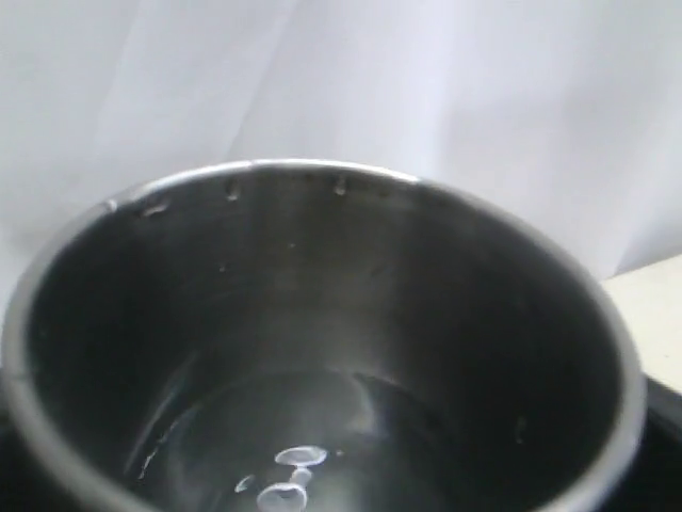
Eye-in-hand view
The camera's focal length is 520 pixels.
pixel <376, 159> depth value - 8.8 inches
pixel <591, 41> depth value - 9.8 inches
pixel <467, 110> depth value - 9.2 inches
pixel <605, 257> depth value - 13.8 inches
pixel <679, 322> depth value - 12.2 inches
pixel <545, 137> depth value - 10.5 inches
